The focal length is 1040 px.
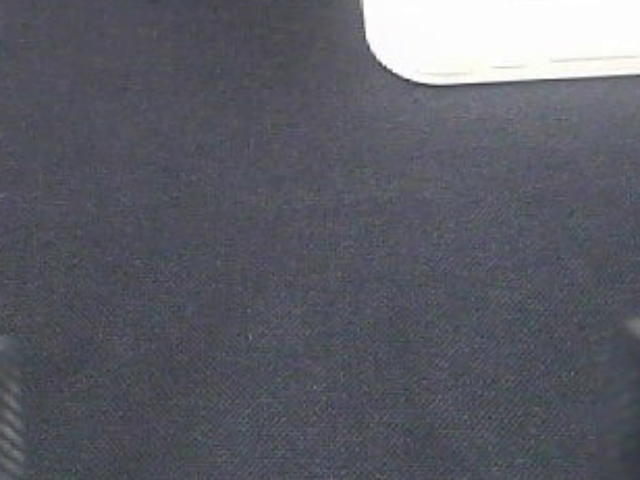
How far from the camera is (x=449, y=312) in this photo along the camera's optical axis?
1.324ft

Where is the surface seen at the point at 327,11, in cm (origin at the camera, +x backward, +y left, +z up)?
(-49.5, -0.4, 11.1)

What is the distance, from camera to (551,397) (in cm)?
38.4

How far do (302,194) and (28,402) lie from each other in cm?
13.5

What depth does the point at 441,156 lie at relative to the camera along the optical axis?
1.463ft

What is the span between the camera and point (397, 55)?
1.503 feet

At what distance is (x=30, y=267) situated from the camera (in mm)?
412

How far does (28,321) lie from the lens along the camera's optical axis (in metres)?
0.399

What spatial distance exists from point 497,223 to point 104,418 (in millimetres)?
172

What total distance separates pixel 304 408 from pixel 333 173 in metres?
0.107

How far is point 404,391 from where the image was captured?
38.5cm

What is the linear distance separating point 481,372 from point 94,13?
0.252 m

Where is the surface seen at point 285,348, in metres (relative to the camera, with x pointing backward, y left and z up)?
(-0.394, 0.013, -0.040)

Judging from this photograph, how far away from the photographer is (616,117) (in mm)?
460

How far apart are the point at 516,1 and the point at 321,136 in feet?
0.331

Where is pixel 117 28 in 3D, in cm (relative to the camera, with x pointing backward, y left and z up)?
(-48.7, 9.7, 10.1)

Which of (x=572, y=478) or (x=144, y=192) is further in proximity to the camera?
(x=144, y=192)

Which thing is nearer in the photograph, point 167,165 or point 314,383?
point 314,383

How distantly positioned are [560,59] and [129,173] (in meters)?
0.193

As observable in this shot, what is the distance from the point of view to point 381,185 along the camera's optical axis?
0.437m
